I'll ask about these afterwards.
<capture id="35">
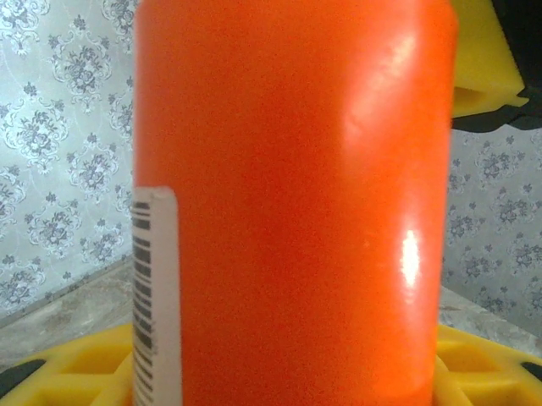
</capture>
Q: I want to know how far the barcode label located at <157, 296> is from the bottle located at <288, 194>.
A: 2.4 cm
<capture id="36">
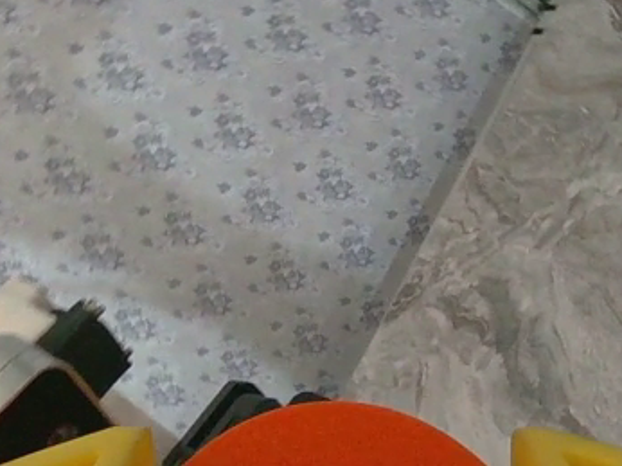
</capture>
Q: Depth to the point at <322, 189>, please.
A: 79.1 cm
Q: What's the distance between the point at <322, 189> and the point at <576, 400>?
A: 37.4 cm
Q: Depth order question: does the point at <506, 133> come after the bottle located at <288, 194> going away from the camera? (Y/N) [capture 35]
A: Y
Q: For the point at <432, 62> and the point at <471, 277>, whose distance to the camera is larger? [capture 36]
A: the point at <432, 62>
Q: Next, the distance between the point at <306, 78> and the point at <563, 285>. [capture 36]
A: 34.9 cm
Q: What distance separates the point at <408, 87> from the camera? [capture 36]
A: 79.1 cm
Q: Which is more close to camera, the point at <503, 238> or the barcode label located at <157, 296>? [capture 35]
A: the barcode label located at <157, 296>
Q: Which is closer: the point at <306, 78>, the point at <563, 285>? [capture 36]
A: the point at <563, 285>
